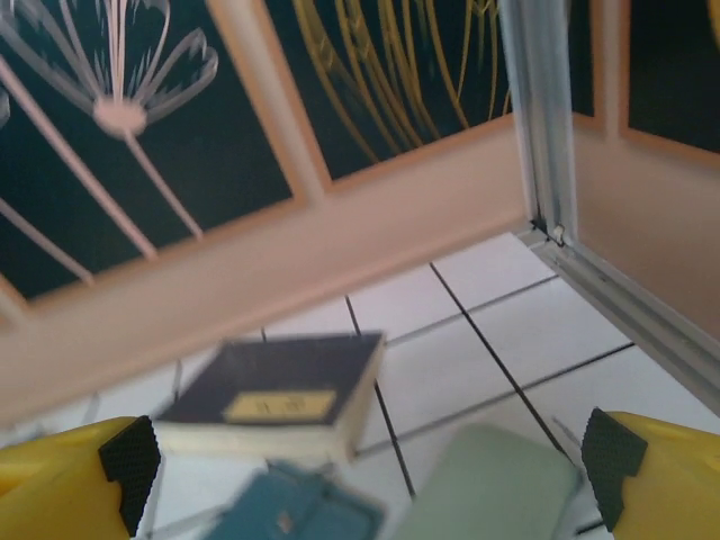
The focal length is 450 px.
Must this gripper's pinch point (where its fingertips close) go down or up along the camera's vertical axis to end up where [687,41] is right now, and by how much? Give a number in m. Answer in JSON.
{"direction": "up", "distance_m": 0.189}

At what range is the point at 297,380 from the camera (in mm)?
388

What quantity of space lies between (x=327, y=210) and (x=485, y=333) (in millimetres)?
212

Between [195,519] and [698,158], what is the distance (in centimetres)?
45.1

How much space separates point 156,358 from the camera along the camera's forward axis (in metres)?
0.516

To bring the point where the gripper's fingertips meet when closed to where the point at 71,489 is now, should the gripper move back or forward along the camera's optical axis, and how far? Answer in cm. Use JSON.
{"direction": "back", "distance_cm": 2.5}

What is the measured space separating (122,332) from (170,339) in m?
0.053

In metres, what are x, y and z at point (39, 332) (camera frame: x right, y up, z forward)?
(-0.354, -0.064, 0.487)

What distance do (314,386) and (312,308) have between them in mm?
140

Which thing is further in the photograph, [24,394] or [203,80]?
[24,394]

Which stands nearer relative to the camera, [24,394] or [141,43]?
[141,43]

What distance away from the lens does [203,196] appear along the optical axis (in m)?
0.454

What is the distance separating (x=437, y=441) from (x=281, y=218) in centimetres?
27.9

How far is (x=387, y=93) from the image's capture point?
441mm

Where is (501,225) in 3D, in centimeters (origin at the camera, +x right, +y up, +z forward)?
(16.8, 5.8, 52.7)

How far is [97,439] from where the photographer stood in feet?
0.256

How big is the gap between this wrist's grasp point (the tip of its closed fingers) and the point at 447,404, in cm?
26.7

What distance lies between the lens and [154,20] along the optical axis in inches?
14.73

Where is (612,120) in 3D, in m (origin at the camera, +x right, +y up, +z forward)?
(0.222, 0.135, 0.387)

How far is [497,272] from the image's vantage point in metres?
0.449

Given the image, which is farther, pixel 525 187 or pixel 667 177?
pixel 525 187

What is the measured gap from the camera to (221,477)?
354 mm

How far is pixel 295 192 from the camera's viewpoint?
0.472m

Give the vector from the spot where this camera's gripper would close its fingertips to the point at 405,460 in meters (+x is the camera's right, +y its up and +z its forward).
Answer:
(0.031, -0.098, 0.223)

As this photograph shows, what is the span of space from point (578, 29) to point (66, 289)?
562mm
